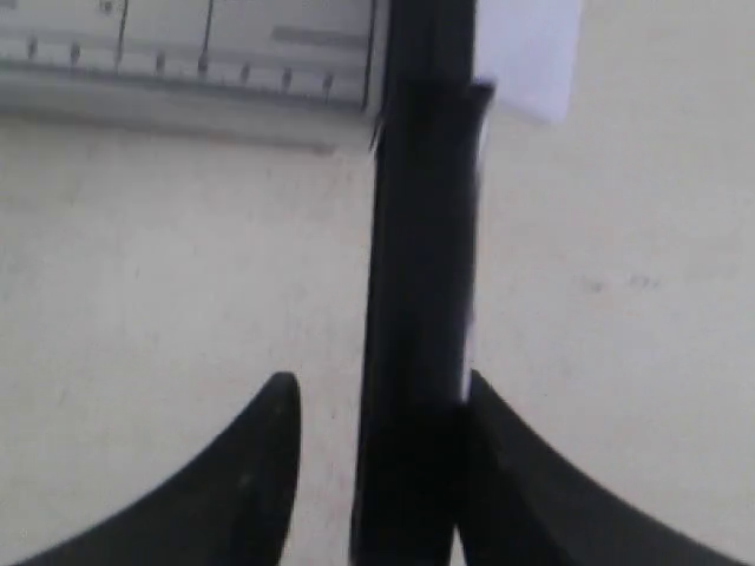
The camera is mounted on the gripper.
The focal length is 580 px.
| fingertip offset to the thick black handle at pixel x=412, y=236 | right 0in, up 2in, back 1in |
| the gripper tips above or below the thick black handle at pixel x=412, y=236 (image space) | below |
